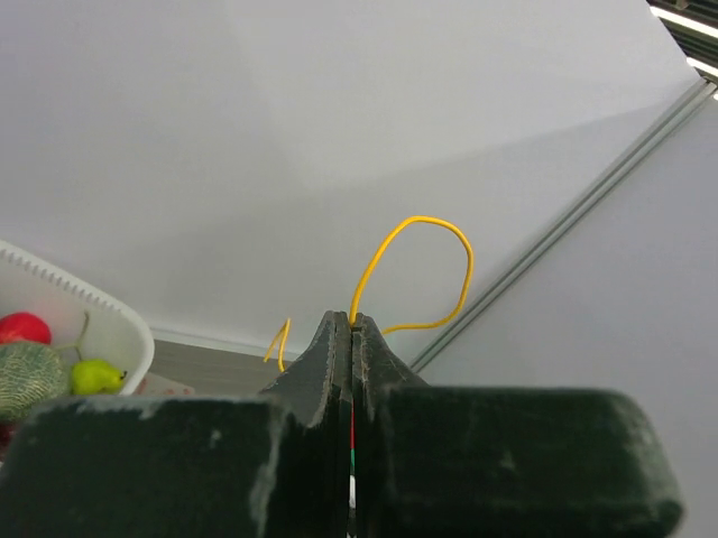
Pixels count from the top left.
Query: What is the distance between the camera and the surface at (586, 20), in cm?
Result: 67.6 centimeters
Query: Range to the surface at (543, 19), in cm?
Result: 65.5 centimeters
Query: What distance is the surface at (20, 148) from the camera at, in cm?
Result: 58.3 centimeters
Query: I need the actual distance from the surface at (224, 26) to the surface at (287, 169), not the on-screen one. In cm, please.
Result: 22.5 centimeters
